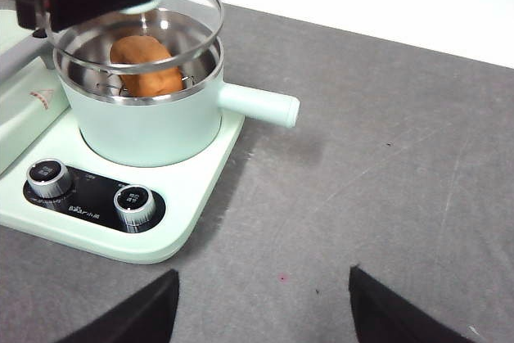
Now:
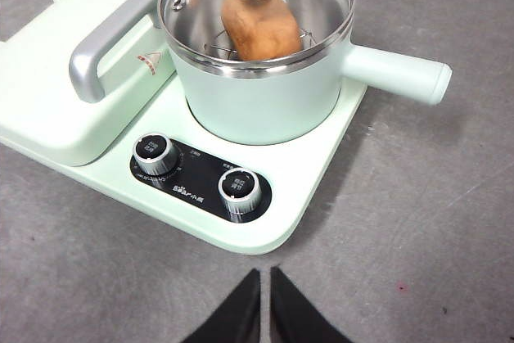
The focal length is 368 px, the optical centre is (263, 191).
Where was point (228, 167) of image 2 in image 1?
[123, 186]
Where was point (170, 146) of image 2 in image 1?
[65, 171]
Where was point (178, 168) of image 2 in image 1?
[73, 190]
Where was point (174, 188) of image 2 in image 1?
[70, 208]
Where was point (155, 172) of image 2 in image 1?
[49, 195]
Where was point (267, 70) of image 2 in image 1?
[153, 99]
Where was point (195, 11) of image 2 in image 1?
[86, 56]
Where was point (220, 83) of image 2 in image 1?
[112, 110]
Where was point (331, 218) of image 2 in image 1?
[221, 228]
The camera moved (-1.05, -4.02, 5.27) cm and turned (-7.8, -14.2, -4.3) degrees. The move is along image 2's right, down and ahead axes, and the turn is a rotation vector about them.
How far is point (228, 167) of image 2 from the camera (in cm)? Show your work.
Same point in image 1: (123, 186)
Lens distortion: small
Corrected for the turn = (123, 186) rotated by (7.8, 14.2, 4.3) degrees = (222, 130)
Parallax in y = 130 - 167 = -37 px
Pixels from centre = 130 - 191 = -61 px
Depth = (focal length * move down - pixels from centre * move ahead) / parallax = (368 * (-4.02) - (-61) * 5.27) / (-37) = (-1479.36 - (-321.47)) / (-37) = -1157.89 / (-37) = 31.3 cm
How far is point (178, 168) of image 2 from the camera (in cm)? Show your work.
Same point in image 1: (73, 190)
Lens distortion: small
Corrected for the turn = (73, 190) rotated by (7.8, 14.2, 4.3) degrees = (178, 132)
Parallax in y = 132 - 168 = -36 px
Pixels from centre = 132 - 191 = -59 px
Depth = (focal length * move down - pixels from centre * move ahead) / parallax = (368 * (-4.02) - (-59) * 5.27) / (-36) = (-1479.36 - (-310.93)) / (-36) = -1168.43 / (-36) = 32.5 cm
